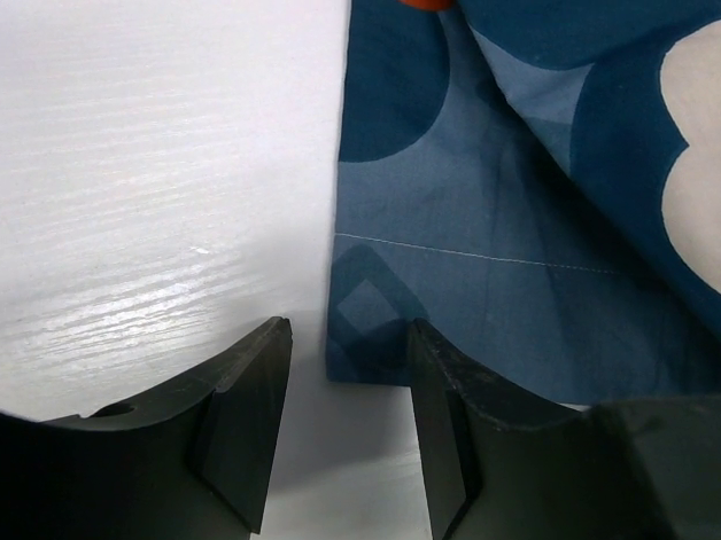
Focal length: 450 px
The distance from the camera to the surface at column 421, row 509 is 6 inches.
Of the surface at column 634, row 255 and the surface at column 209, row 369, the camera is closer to the surface at column 209, row 369.
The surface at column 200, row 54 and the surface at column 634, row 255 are 7 inches apart.
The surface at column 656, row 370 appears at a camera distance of 6 inches.
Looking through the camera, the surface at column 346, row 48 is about 6 inches away.
